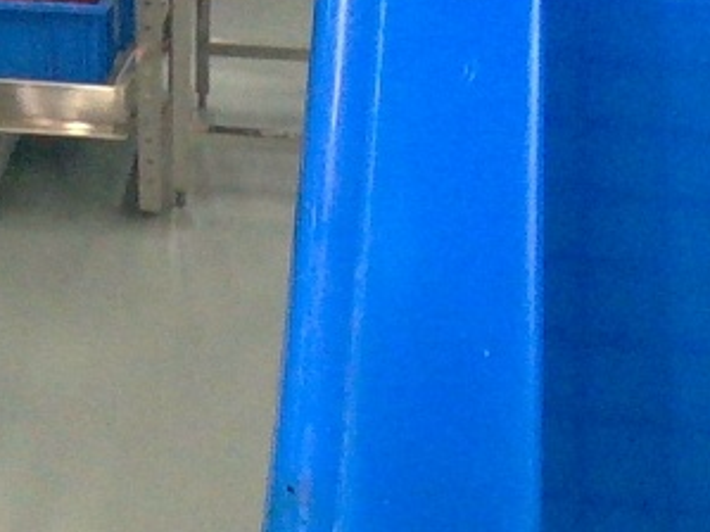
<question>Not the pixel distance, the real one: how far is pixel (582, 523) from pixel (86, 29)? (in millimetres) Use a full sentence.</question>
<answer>A straight line from pixel (582, 523) to pixel (86, 29) would be 1737 mm long.</answer>
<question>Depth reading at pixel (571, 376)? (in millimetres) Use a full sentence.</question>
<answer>From the viewpoint of this photo, pixel (571, 376) is 250 mm away.</answer>
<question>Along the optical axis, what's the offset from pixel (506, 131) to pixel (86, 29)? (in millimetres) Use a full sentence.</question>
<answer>From the camera, pixel (86, 29) is more distant than pixel (506, 131) by 1719 mm.</answer>
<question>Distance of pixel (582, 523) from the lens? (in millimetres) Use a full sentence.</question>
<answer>The depth at pixel (582, 523) is 234 mm.</answer>
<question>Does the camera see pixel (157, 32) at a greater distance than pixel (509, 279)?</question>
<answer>yes</answer>
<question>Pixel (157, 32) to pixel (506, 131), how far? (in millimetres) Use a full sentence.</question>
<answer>The straight-line distance between pixel (157, 32) and pixel (506, 131) is 1921 mm.</answer>
